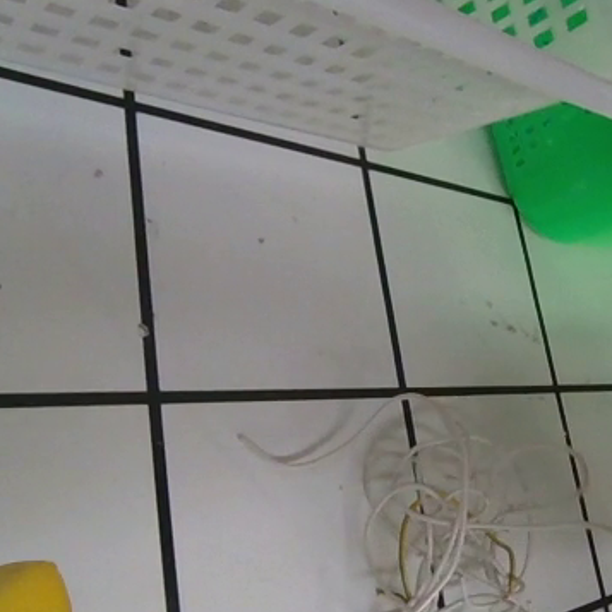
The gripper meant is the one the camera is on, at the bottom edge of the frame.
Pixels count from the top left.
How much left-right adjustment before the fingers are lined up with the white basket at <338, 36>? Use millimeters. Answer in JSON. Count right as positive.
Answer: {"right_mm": -16}
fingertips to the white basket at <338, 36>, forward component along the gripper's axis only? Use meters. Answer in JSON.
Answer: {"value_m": 0.128}
